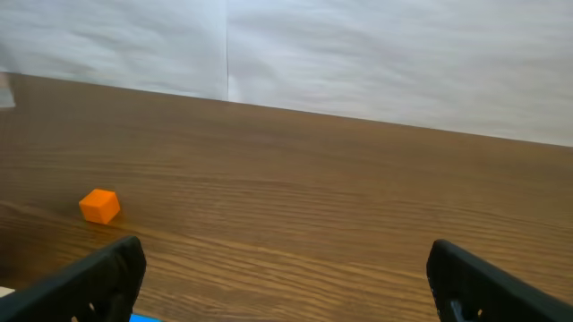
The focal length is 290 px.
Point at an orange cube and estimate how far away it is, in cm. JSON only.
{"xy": [100, 204], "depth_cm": 32.0}
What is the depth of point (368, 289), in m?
0.284
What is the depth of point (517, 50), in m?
0.511
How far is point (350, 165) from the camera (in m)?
0.471
